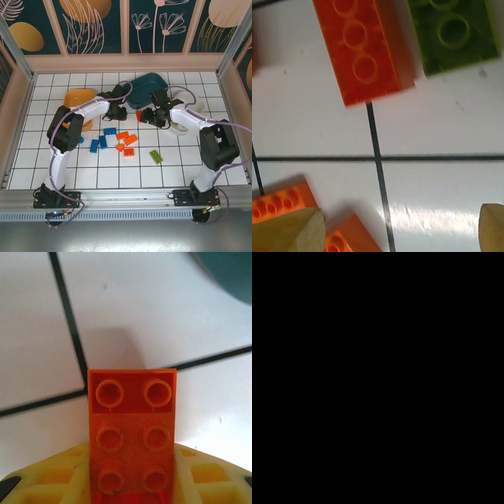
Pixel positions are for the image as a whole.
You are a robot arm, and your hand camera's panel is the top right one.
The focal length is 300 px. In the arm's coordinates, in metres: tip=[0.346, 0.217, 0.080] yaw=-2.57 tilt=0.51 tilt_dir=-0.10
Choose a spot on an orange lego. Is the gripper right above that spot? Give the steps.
Orange lego: at (361, 27)
Going straight down, the gripper lands at: (451, 159)
Offset right in the image ≈ -0.037 m
Offset up in the image ≈ 0.066 m
Image right, in the arm's axes = (cos(yaw), sin(yaw)) = (cos(-2.57), sin(-2.57)) = (-0.841, -0.541)
Image up, in the arm's axes = (-sin(yaw), cos(yaw)) = (0.541, -0.841)
Move = offset right * image right + offset up * image up = -0.037 * (-0.841, -0.541) + 0.066 * (0.541, -0.841) = (0.067, -0.035) m
Target = tip + move = (0.346, 0.217) + (0.067, -0.035) = (0.413, 0.182) m
Distance to move = sqrt(0.067^2 + (-0.035)^2) = 0.076 m
Lined up (within 0.02 m)? 0.076 >= 0.02, so no
